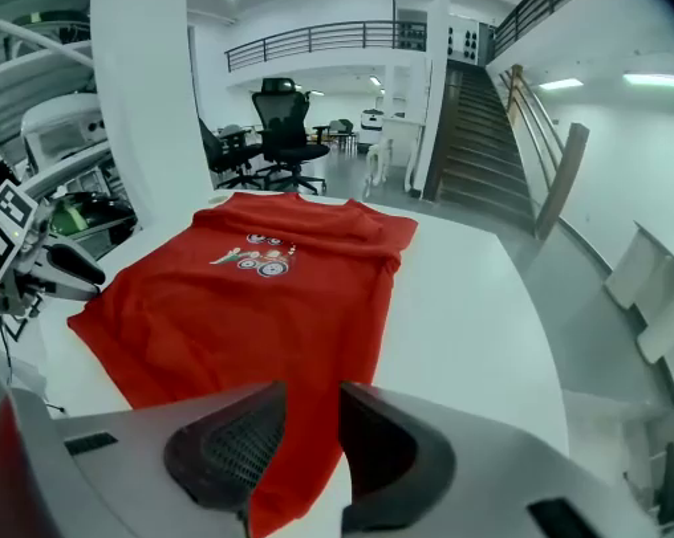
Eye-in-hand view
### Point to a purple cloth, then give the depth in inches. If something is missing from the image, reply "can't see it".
can't see it

### Any idea how far the spot at x=402, y=202 is from the spot at x=361, y=408 (inches)? Number only.
83.4

### Which has the lower depth value, the spot at x=349, y=111 or the spot at x=234, y=127?
spot at x=234, y=127

